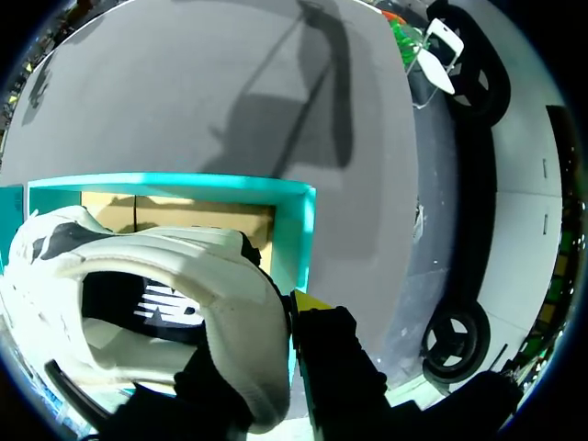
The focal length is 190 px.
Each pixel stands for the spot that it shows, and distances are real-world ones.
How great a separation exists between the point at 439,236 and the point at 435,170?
58.4 centimetres

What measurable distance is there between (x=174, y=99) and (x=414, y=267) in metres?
1.72

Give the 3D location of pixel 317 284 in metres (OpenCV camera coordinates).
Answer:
(0.050, 0.107, 0.302)

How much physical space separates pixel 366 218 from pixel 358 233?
0.096 feet

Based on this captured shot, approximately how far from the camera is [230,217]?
0.26 m

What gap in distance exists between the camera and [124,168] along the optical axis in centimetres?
22.1

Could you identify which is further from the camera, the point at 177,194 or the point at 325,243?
the point at 325,243

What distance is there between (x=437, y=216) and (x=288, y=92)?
1.68 meters

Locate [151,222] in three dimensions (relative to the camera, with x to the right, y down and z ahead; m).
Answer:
(-0.197, 0.006, 0.234)

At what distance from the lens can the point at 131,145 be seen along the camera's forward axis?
0.22 m

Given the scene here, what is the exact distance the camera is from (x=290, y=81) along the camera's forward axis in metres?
0.26

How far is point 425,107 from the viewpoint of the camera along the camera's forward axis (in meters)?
1.20

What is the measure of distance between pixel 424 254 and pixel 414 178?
4.491ft

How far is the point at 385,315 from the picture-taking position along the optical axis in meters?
0.35

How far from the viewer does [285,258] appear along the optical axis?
0.19 metres

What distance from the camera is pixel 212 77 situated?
9.20 inches

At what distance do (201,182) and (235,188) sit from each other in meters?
0.03

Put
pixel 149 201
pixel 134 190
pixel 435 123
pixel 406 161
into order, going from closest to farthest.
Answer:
1. pixel 134 190
2. pixel 149 201
3. pixel 406 161
4. pixel 435 123

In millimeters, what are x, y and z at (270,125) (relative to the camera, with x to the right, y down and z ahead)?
(-23, -137, 262)

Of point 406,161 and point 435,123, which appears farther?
point 435,123

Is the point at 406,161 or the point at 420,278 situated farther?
the point at 420,278

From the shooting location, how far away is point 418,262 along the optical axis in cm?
129.2

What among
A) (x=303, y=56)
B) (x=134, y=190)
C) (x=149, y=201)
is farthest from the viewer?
(x=303, y=56)
